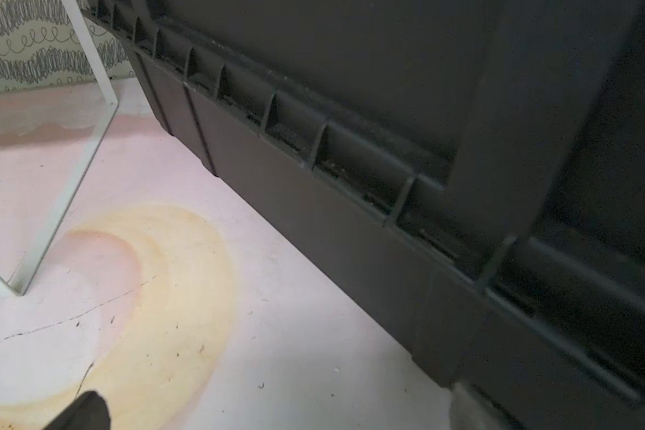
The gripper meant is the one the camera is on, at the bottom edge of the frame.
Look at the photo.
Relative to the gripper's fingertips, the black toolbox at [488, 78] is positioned 4.0 cm to the right, 7.5 cm up and 1.1 cm forward.
